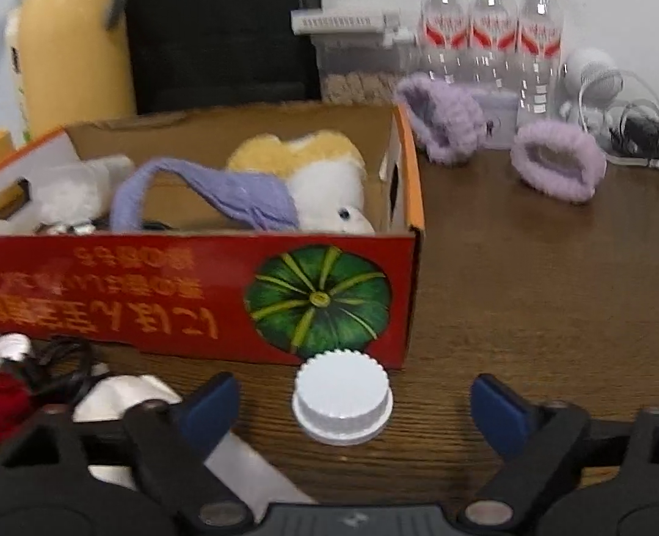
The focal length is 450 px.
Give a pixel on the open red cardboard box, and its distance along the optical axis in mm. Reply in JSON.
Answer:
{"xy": [162, 284], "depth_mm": 183}

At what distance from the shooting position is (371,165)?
1.232 feet

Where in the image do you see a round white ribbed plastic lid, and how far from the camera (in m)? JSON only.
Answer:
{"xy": [343, 400], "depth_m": 0.167}

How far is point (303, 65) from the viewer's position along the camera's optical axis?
49.1 centimetres

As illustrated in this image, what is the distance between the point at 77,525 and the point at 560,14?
63.2cm

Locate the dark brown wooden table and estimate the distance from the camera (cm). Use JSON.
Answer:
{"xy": [571, 272], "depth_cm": 26.4}

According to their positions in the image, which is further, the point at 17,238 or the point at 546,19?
the point at 546,19

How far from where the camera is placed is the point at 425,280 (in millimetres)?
261

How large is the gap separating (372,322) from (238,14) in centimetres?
45.3

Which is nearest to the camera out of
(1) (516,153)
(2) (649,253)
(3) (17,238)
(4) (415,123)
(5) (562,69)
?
(3) (17,238)

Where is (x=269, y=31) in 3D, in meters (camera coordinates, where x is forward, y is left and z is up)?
(0.475, 0.073, 0.274)

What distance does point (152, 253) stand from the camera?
174 millimetres

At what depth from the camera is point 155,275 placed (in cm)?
18.1

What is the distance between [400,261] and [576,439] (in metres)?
0.102

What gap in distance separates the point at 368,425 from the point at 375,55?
1.357ft

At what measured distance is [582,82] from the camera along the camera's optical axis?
472mm

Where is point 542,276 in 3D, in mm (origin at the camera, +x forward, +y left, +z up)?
(260, -131, -5)

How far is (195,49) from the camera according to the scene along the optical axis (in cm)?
50.6

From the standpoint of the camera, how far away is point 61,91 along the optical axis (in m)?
0.406

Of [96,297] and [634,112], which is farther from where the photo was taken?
[634,112]
